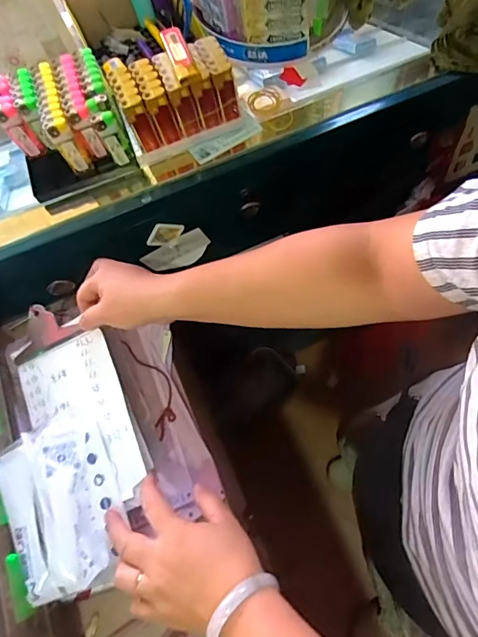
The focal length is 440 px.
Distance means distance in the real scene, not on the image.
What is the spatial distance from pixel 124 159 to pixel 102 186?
5.3 cm

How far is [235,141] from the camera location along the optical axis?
504 mm

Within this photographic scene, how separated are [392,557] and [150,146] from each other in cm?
59.2

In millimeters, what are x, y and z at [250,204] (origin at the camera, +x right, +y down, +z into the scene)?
(17, -153, 556)

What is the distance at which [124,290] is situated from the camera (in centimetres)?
41.6

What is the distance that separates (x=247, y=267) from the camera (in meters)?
0.38

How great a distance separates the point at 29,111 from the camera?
18.10 inches

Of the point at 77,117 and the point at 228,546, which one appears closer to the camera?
the point at 228,546

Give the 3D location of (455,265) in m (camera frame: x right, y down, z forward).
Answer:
(0.139, -0.035, 0.265)

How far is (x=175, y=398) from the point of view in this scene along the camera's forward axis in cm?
51.3

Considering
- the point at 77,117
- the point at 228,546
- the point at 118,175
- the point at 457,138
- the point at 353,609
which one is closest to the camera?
the point at 228,546

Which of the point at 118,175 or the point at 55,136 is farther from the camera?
the point at 118,175

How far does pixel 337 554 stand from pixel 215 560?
1.01m

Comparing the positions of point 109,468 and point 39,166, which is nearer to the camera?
point 109,468

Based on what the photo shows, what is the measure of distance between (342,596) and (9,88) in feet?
4.32

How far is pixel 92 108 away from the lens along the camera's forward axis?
0.44 m

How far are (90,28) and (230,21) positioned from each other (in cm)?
19.0

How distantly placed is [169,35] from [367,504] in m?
0.61

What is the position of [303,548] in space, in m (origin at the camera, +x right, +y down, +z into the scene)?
(0.180, 0.602, 1.226)

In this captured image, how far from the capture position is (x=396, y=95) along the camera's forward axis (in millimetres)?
488

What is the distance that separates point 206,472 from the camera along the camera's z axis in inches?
19.15

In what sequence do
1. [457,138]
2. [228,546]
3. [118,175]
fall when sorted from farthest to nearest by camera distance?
1. [457,138]
2. [118,175]
3. [228,546]

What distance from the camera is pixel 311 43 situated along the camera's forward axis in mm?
496
